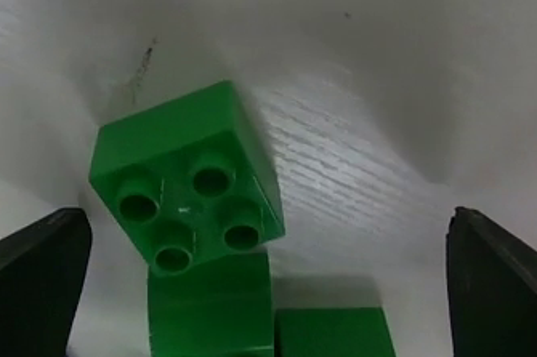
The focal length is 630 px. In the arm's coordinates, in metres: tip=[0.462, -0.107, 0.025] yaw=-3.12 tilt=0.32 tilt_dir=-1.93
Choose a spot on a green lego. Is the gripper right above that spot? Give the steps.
Green lego: at (188, 180)
Where the gripper would land: (242, 205)
Gap right in the picture ≈ -0.012 m
Gap up in the picture ≈ 0.025 m
Picture right, in the arm's axes = (cos(yaw), sin(yaw)) = (cos(-3.12), sin(-3.12)) = (-1.000, -0.022)
Picture up, in the arm's axes = (-sin(yaw), cos(yaw)) = (0.022, -1.000)
Move = gap right * picture right + gap up * picture up = -0.012 * (-1.000, -0.022) + 0.025 * (0.022, -1.000) = (0.013, -0.025) m
Target = tip + move = (0.462, -0.107) + (0.013, -0.025) = (0.475, -0.132) m
Length of the move = sqrt(0.013^2 + (-0.025)^2) = 0.028 m
Lined up (within 0.02 m)? 0.028 >= 0.02, so no
